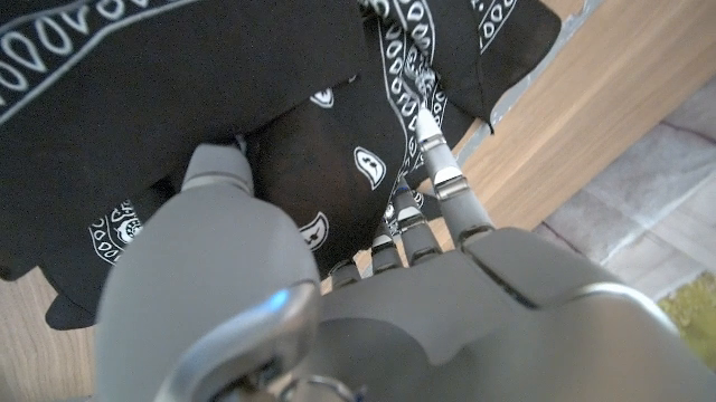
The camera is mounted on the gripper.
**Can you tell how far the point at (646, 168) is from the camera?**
336 mm

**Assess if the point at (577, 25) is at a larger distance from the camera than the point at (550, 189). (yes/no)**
No

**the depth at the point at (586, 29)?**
197 mm

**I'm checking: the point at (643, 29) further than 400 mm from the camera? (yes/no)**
No

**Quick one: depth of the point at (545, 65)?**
206 mm

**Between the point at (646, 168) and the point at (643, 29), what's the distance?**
214 mm

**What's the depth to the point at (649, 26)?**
210 mm

